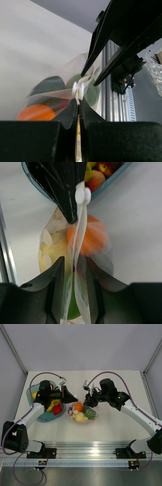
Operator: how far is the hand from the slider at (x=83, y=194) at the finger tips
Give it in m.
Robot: 0.067 m
